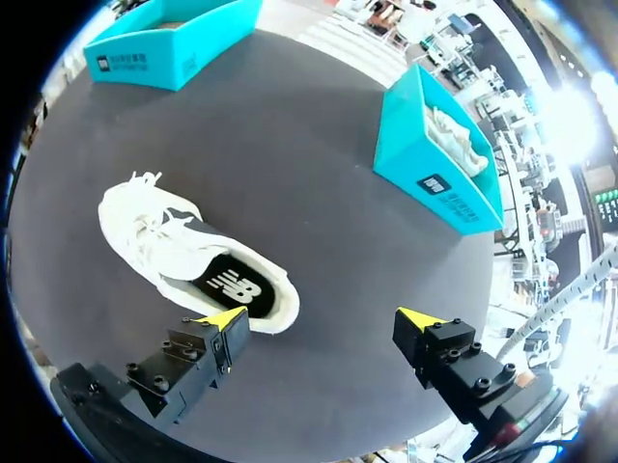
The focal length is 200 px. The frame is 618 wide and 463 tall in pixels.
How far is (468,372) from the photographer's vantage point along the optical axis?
43 mm

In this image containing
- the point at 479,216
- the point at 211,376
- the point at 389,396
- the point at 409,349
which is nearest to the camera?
the point at 211,376

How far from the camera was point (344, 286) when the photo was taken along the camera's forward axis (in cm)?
31.3

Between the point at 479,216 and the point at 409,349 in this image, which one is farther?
the point at 479,216

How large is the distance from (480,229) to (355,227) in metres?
0.365

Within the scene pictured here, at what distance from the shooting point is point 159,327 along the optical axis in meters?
0.191

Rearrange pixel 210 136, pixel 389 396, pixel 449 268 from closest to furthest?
pixel 210 136 → pixel 389 396 → pixel 449 268

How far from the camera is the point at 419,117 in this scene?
10.36 inches

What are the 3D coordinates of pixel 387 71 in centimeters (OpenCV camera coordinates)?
(81.7, -208.0, 182.8)

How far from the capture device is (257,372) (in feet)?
0.779

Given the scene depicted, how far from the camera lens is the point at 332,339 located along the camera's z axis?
29.2 cm

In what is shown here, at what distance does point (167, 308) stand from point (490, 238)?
95.5 centimetres

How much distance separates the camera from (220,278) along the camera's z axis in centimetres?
20.5

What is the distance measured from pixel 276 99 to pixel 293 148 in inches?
4.47

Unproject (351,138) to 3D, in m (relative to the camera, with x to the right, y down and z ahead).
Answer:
(0.055, -0.192, 0.360)

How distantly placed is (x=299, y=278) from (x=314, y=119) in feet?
0.929

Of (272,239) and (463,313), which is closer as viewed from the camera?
(272,239)

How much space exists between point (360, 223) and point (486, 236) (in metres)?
0.596

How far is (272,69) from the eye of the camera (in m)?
0.311

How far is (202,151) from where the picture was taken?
0.247 m

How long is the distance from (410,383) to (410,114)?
56.5 cm

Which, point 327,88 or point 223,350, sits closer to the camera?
point 223,350

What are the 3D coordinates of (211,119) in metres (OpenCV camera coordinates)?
(-0.181, -0.193, 0.255)
